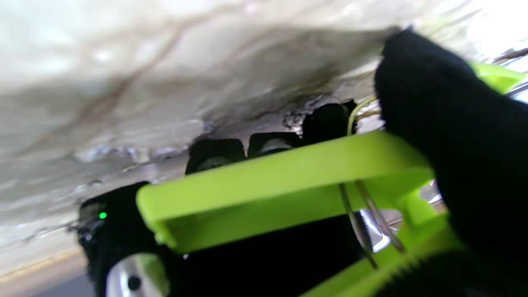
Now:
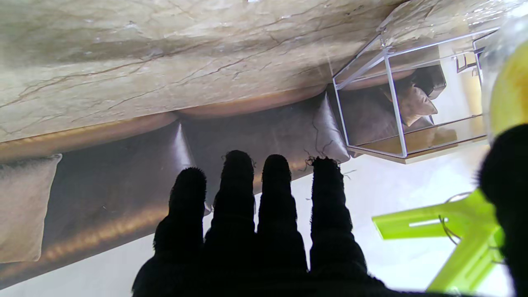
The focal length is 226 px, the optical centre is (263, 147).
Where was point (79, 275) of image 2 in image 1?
out of view
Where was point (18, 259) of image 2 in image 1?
out of view
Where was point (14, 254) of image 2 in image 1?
out of view
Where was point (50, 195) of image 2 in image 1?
out of view
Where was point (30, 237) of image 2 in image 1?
out of view
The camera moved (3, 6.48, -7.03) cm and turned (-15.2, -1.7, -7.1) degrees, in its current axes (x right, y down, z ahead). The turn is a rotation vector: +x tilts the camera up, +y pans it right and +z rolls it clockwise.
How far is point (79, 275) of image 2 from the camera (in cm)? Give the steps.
In image 1: out of view, so can't triangulate
Depth by eye ≈ 38.6 cm
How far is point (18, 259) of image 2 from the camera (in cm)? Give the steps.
In image 1: out of view, so can't triangulate
Depth by eye ≈ 35.5 cm
